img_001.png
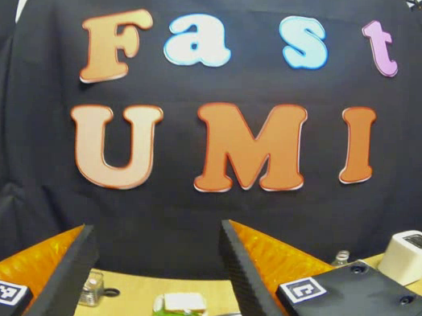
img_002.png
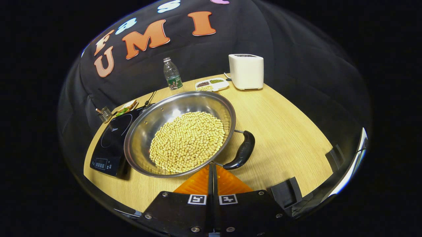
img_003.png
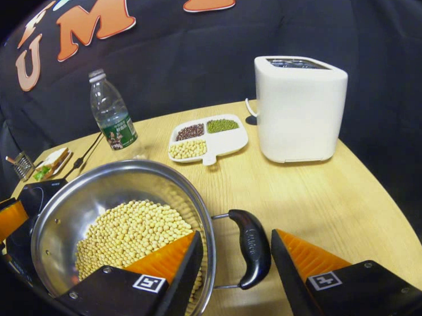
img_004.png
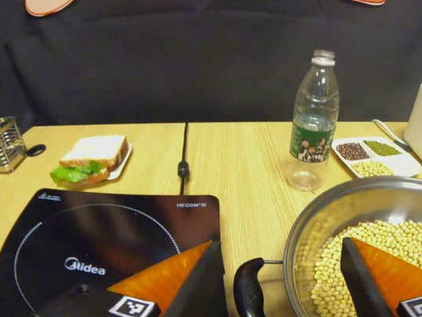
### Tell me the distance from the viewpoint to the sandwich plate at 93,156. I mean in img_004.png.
The camera is separated from the sandwich plate at 93,156 by 38.3 centimetres.

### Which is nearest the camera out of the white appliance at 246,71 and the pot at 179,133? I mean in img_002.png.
Weighing the white appliance at 246,71 against the pot at 179,133 for camera distance, the nearer is the pot.

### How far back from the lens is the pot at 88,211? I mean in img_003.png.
Seen from the camera, the pot at 88,211 lies at a depth of 22.5 centimetres.

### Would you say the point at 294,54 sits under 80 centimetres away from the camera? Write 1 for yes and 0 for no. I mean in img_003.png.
1

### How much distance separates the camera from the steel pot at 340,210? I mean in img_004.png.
Measured from the camera, the steel pot at 340,210 is 23.2 centimetres away.

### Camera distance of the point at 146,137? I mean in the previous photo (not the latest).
Measured from the camera, the point at 146,137 is 44.2 centimetres away.

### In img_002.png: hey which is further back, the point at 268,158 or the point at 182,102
From the camera's viewpoint, the farther of the point at 268,158 and the point at 182,102 is the point at 182,102.

